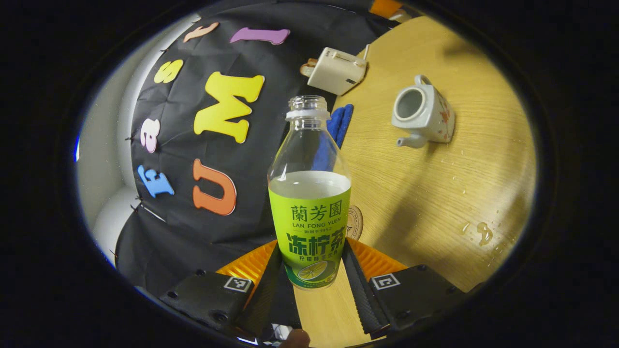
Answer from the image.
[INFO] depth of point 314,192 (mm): 88
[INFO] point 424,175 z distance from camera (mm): 149
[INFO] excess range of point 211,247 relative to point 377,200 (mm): 471
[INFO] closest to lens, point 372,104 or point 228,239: point 372,104
